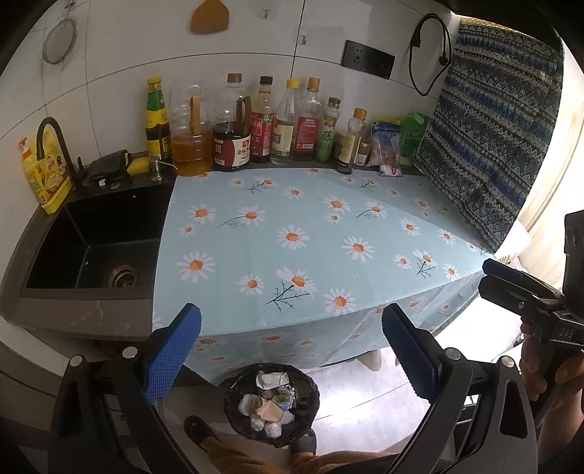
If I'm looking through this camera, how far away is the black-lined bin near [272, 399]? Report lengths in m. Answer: The depth is 0.520 metres.
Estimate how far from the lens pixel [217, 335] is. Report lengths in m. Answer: Estimated at 0.289 metres.
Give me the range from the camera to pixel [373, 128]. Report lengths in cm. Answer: 61.7 centimetres, roughly.
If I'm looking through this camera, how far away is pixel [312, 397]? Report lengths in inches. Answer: Roughly 20.1 inches.
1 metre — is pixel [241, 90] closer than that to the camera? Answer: yes
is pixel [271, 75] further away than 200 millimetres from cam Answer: yes
